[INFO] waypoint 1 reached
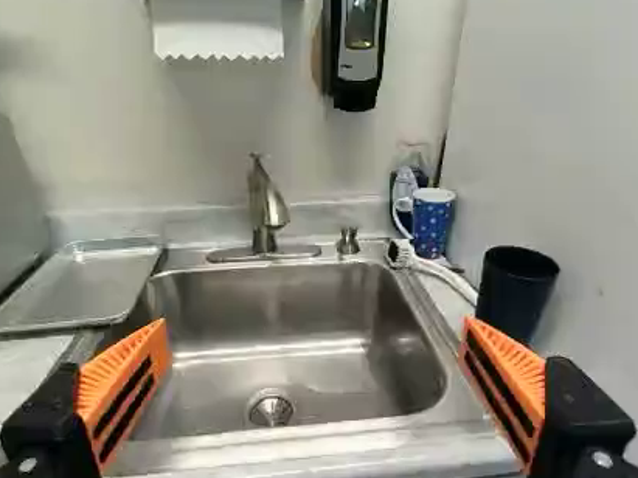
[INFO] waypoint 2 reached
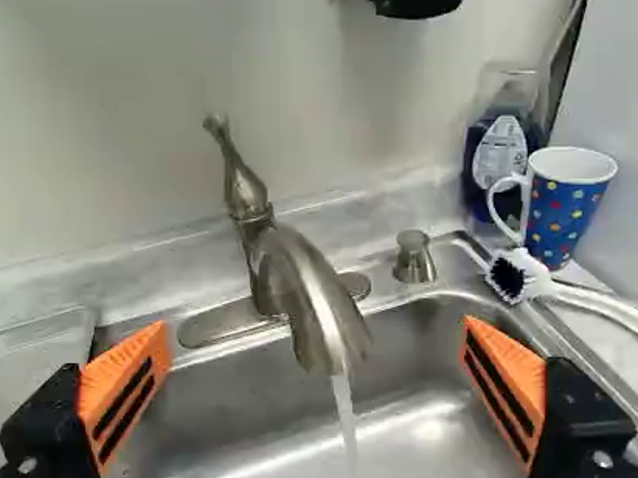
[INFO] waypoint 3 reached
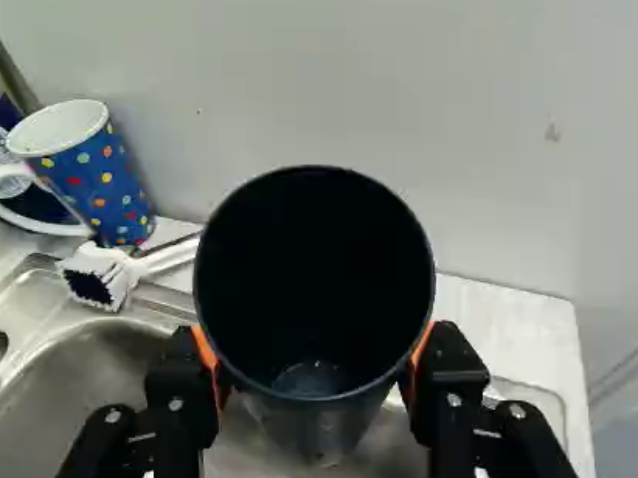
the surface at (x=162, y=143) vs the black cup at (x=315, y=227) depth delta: 19.9 cm.
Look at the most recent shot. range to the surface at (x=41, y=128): 34.0 cm.
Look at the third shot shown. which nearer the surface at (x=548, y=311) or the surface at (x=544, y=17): The surface at (x=544, y=17).
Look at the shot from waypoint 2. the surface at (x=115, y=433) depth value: 13.3 cm.
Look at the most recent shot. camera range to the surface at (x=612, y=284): 31.9 cm.
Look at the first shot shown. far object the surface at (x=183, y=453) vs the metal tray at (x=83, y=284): The metal tray at (x=83, y=284).
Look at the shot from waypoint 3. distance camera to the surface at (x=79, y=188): 33.8 cm.
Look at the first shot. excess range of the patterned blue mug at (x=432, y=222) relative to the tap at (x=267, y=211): 18.1 cm.
